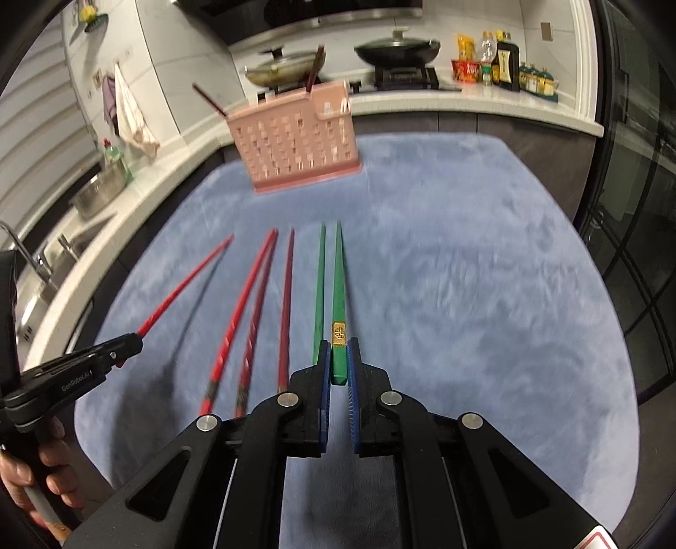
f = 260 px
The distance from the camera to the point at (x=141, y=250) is 18.0 in.
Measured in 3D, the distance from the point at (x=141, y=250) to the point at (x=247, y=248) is 14.0 in.
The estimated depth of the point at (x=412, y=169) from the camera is 14.6 in.
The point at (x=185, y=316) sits 10.5 in from the camera.
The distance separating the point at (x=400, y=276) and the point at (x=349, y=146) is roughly 9.4 in.
